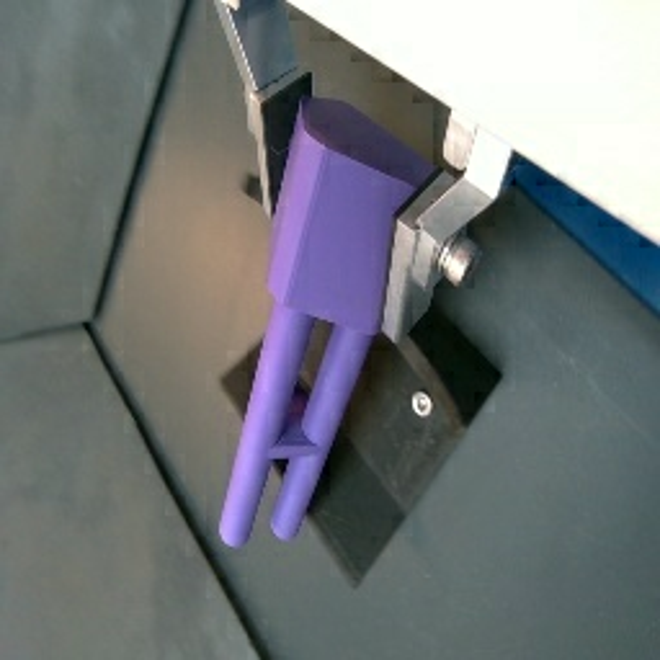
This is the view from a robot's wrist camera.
closer one? pixel x=372, y=158 / pixel x=127, y=210 Pixel x=372, y=158.
How far does pixel x=292, y=295 lie from the point of view of this shot? 141 mm.
Which is nearest the camera out of pixel x=537, y=390 and pixel x=78, y=96? Pixel x=537, y=390.
In this picture, how far from the camera is pixel x=27, y=638? 294 mm.
How far is pixel x=537, y=390 located from pixel x=372, y=158? 120 mm.
